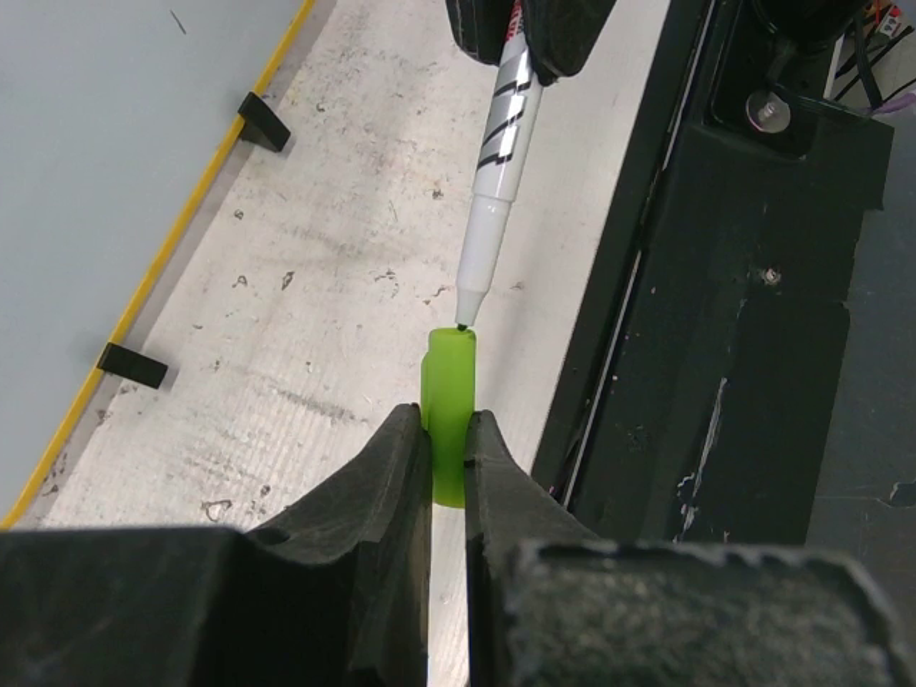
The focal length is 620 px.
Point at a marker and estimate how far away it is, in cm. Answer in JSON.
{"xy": [515, 89], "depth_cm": 12.6}
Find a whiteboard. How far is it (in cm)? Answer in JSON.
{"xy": [53, 106], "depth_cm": 23.8}
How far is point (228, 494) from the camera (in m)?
0.307
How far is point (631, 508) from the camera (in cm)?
33.6
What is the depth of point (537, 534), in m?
0.075
